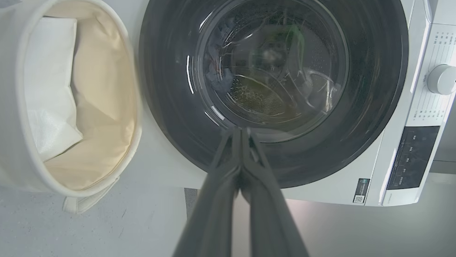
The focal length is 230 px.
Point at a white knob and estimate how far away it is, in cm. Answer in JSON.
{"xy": [442, 79], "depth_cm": 43.6}
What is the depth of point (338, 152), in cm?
44.2
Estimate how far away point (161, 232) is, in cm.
111.6
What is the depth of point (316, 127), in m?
0.46
